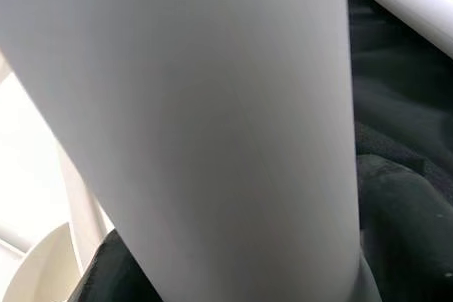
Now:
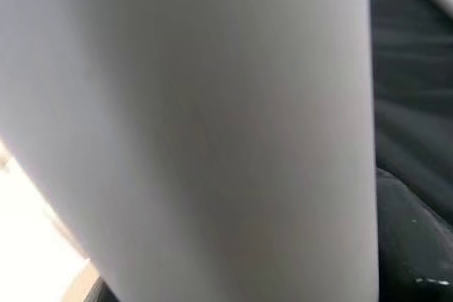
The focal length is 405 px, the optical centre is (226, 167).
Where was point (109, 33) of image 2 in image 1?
out of view
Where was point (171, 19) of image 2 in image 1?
out of view
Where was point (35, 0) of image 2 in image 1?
out of view
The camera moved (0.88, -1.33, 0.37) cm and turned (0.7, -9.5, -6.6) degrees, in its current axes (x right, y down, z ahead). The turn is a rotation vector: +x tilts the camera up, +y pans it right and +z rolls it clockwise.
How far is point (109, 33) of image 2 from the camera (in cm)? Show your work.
In image 1: out of view, so can't triangulate
Estimated depth ≈ 4.2 cm
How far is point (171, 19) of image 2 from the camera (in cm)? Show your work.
In image 1: out of view, so can't triangulate
Estimated depth ≈ 4.1 cm
